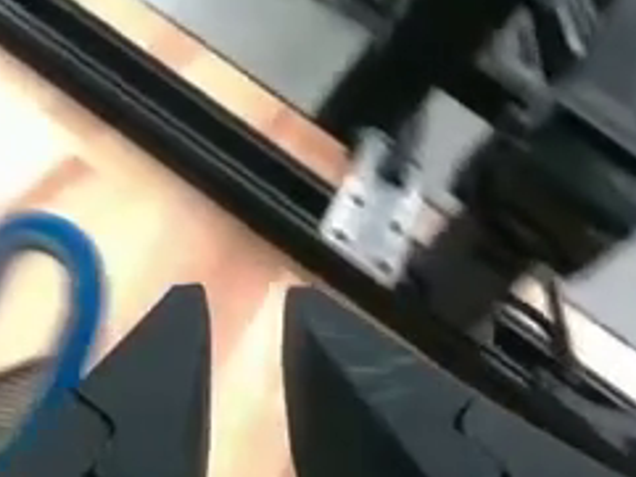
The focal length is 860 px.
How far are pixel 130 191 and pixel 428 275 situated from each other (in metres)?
0.160

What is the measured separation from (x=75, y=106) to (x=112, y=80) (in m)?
0.031

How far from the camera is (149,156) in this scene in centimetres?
44.5

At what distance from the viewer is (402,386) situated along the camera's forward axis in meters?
0.080

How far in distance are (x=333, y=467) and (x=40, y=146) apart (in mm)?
350

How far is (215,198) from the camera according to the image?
453 millimetres

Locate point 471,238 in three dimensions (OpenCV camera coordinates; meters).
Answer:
(0.074, -0.001, 0.445)

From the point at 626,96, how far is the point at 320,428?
0.380 m

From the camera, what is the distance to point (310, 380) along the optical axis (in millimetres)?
92

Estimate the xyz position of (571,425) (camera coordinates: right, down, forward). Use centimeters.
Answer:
(12.0, 9.0, 45.1)

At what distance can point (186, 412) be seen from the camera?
7.2 centimetres

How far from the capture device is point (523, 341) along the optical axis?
487mm

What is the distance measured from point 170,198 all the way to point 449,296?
0.150 m

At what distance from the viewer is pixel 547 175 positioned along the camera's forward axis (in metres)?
0.414

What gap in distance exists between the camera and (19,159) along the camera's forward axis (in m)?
0.387

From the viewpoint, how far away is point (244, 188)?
453mm

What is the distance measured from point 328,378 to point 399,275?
0.380m

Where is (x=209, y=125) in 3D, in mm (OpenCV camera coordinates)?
(-61, -63, 470)
